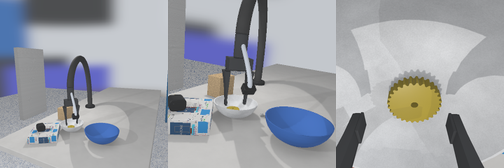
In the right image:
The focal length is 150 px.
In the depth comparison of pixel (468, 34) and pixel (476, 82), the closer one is pixel (468, 34).
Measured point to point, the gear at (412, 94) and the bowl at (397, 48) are 4 cm apart.
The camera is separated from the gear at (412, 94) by 12 cm.
